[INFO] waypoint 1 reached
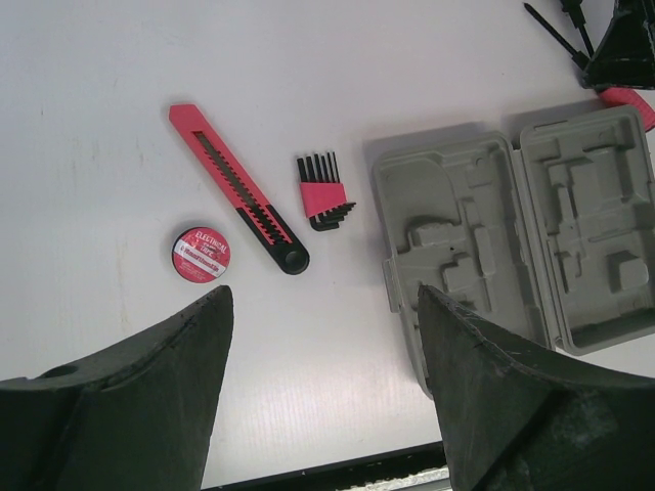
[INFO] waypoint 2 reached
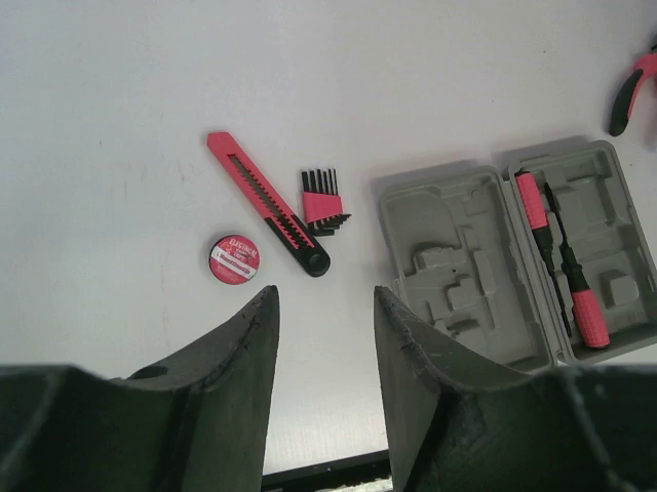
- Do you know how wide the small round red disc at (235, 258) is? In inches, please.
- Approximately 1.6 inches.
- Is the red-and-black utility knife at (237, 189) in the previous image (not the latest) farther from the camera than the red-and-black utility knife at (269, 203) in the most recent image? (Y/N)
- N.
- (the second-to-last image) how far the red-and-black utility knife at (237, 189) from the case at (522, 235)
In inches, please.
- Approximately 9.3 inches.
